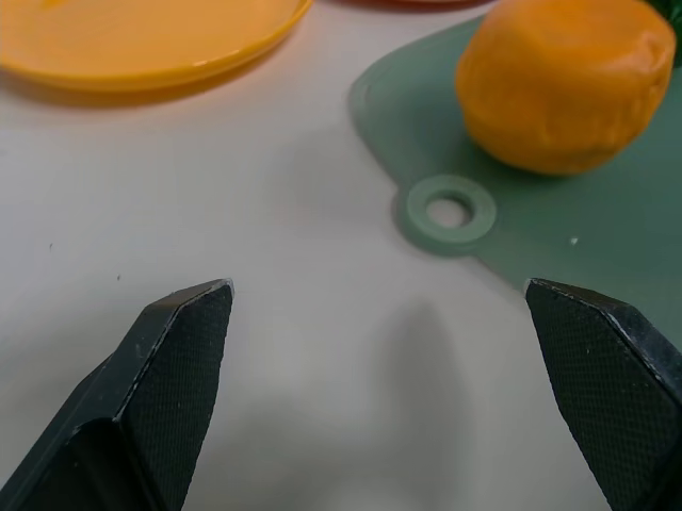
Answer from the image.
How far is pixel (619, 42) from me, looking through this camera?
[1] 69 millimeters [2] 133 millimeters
[2]
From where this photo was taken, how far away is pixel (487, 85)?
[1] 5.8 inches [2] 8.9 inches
[1]
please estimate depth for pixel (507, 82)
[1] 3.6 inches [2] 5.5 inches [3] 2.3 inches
[2]
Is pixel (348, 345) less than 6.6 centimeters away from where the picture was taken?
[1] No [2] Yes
[1]
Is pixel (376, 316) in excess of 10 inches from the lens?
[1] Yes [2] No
[2]
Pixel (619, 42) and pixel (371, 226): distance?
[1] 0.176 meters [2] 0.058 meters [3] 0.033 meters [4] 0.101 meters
[4]
